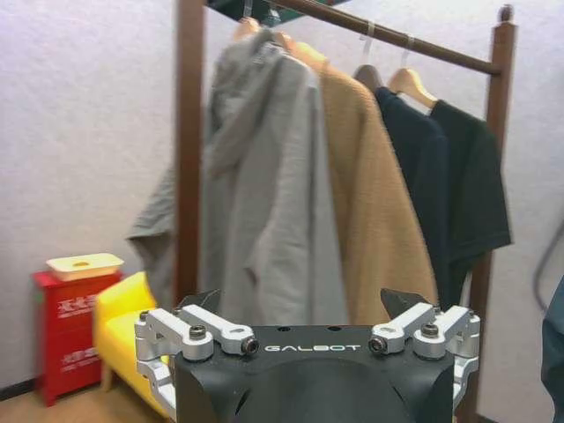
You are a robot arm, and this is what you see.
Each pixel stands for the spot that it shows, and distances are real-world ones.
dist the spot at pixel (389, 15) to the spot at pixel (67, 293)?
About 5.4 ft
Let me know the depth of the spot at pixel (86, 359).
About 4.6 ft
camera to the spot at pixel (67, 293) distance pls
About 4.3 ft
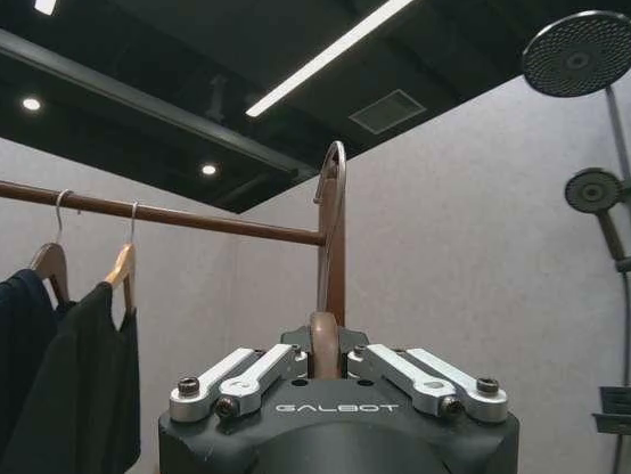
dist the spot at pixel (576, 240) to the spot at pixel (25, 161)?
About 7.5 ft
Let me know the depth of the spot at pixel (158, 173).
About 18.3 ft
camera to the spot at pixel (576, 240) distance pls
About 4.1 ft
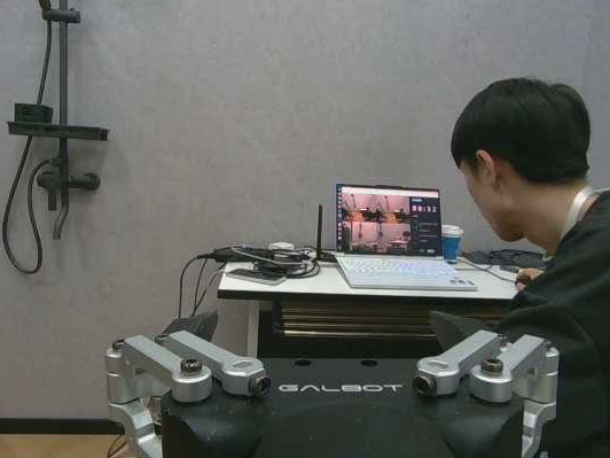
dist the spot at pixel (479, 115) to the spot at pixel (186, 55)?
About 3.7 ft
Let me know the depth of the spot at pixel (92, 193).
About 5.1 ft
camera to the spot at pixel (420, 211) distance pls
About 4.8 ft
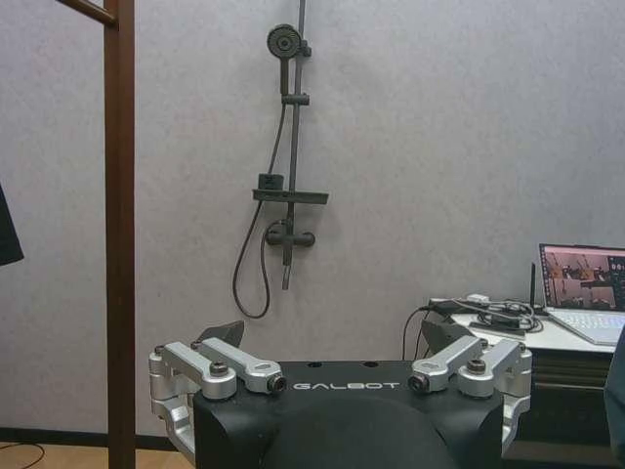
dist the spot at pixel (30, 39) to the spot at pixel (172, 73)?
About 1.9 ft
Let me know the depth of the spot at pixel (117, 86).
About 2.3 ft
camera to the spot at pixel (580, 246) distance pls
About 4.5 ft
